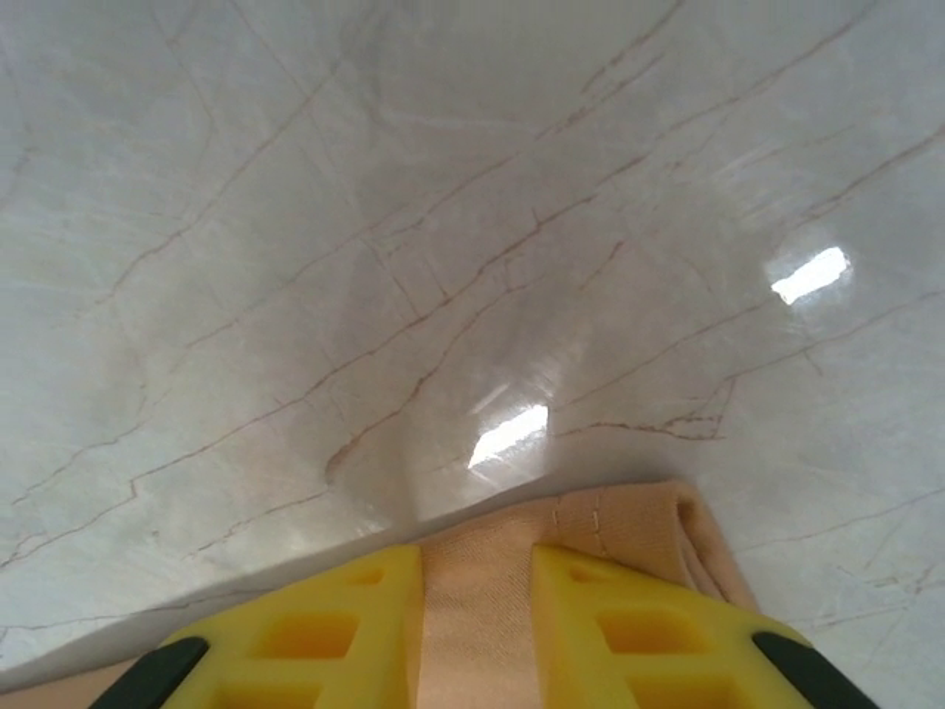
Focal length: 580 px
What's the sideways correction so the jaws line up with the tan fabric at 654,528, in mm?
right: 25 millimetres
